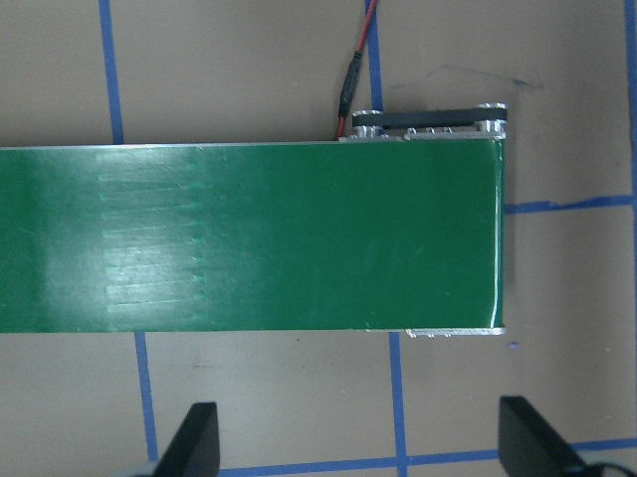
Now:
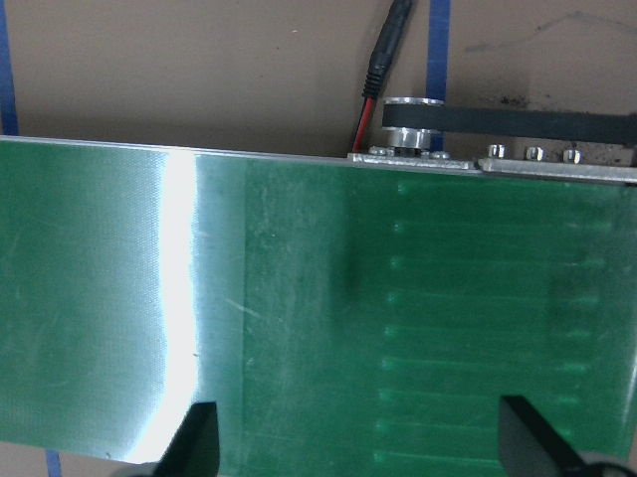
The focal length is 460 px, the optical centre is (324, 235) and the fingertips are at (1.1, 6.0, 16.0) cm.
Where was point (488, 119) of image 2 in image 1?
[406, 118]
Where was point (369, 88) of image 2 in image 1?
[341, 111]
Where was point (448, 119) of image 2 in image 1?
[386, 120]
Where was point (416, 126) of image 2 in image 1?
[370, 125]
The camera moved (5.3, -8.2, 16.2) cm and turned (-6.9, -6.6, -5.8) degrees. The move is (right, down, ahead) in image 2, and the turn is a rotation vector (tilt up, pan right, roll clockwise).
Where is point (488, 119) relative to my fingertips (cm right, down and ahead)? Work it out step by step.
In image 1: (406, 118)
Lens distortion: small
Corrected for the turn = (406, 118) rotated by (6.9, 6.6, 5.8) degrees = (482, 65)
Shift in y = 65 - 119 = -54 px
Pixels from centre = 65 - 235 = -170 px
Depth = (focal length * move down - pixels from centre * move ahead) / shift = (460 * (-8.2) - (-170) * 16.2) / (-54) = (-3772 - (-2754)) / (-54) = -1018 / (-54) = 18.9 cm
Right of the camera = (x - centre x) * depth / focal length = (488 - 324) * 18.9 / 460 = 6.7 cm
Down from the camera = (y - centre y) * depth / focal length = (119 - 235) * 18.9 / 460 = -4.8 cm
Offset = (right, down, depth) - fingertips = (6.7, -4.8, 18.9) - (1.1, 6.0, 16.0) = (5.6, -10.8, 2.9) cm
Between the fingers? no
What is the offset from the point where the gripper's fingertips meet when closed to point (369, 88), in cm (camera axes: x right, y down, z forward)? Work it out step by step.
In image 1: (341, 111)
Lens distortion: small
Corrected for the turn = (341, 111) rotated by (6.9, 6.6, 5.8) degrees = (412, 53)
Shift in x = 412 - 369 = 43 px
Pixels from centre = 412 - 324 = 88 px
Depth = (focal length * move right - pixels from centre * move ahead) / shift = (460 * 5.3 - 88 * 16.2) / 43 = (2438 - 1425.6) / 43 = 1012.4 / 43 = 23.5 cm
Right of the camera = (x - centre x) * depth / focal length = (369 - 324) * 23.5 / 460 = 2.3 cm
Down from the camera = (y - centre y) * depth / focal length = (88 - 235) * 23.5 / 460 = -7.5 cm
Offset = (right, down, depth) - fingertips = (2.3, -7.5, 23.5) - (1.1, 6.0, 16.0) = (1.2, -13.5, 7.5) cm
Between the fingers? no
